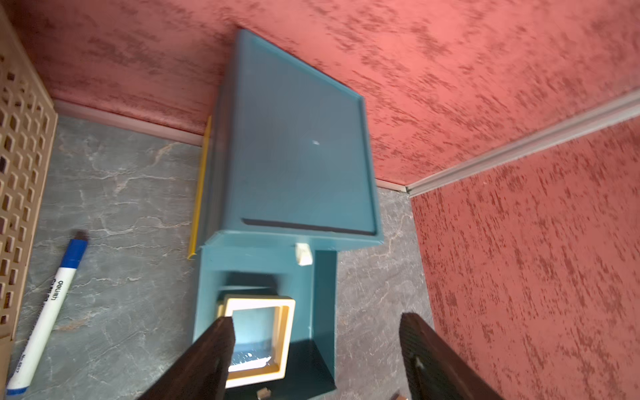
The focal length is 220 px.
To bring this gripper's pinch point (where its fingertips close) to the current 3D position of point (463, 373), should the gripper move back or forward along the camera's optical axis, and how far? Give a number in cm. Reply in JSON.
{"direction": "back", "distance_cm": 3.2}

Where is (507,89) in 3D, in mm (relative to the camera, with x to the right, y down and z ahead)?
(324, -174, 382)

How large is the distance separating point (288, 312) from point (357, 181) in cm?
19.0

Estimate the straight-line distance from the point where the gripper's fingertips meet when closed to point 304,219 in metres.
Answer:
0.13

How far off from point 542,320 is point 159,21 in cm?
85.7

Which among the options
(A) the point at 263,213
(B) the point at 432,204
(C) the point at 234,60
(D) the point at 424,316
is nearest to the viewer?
(A) the point at 263,213

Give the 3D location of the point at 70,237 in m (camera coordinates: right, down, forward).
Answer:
(-0.308, 0.046, 0.279)

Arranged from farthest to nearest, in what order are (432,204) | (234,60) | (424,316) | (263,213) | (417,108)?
1. (432,204)
2. (424,316)
3. (417,108)
4. (234,60)
5. (263,213)

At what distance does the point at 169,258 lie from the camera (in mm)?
331

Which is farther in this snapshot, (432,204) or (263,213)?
(432,204)

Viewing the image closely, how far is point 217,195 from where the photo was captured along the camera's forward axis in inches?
7.89

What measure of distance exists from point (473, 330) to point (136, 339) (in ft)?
2.49

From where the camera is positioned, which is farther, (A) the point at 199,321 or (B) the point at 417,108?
(B) the point at 417,108

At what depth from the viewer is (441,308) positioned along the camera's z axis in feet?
2.26

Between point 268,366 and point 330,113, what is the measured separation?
1.054ft

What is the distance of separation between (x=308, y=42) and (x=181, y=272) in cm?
34.8

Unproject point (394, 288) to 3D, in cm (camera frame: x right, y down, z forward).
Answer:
(20.3, 22.2, 58.9)

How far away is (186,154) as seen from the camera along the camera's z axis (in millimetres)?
384

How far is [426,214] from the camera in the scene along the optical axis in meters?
0.76

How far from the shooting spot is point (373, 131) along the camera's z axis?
469 millimetres

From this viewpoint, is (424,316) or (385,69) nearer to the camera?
(385,69)

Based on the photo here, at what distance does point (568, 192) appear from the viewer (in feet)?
1.64

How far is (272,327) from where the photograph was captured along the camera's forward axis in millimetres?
326

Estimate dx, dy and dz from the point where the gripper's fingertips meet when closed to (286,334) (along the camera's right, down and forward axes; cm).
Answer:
(-4.1, 11.8, 20.2)

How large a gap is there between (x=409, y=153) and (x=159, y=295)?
1.904 ft

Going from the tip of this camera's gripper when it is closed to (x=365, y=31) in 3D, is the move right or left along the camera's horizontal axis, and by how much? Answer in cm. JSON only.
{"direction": "right", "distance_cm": 5.8}

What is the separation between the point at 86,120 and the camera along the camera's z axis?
0.32m
